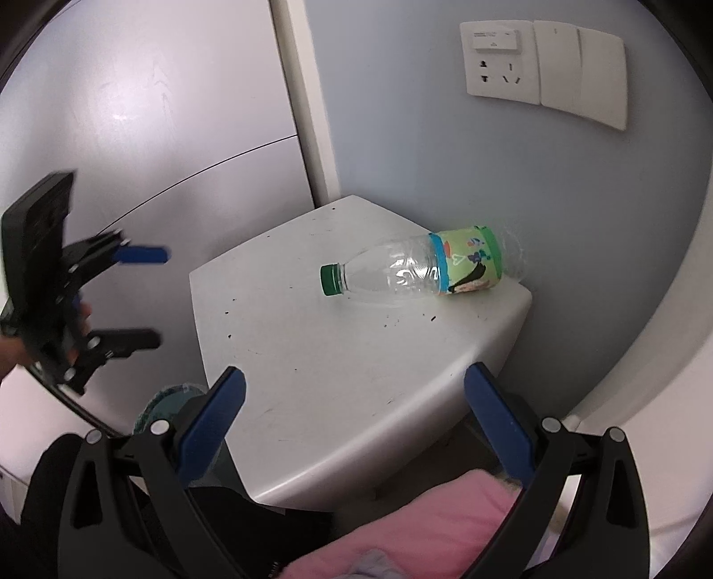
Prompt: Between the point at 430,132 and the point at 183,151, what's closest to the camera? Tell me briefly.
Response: The point at 430,132 is closer.

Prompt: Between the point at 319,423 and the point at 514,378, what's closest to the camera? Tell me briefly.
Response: The point at 319,423 is closer.

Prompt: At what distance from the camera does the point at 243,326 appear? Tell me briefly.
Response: 296 mm from the camera.

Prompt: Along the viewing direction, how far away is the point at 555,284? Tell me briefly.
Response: About 253 mm.

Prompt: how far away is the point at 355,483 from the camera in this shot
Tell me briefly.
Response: Maybe 271 mm.

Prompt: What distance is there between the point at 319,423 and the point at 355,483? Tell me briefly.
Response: They're about 138 mm apart.

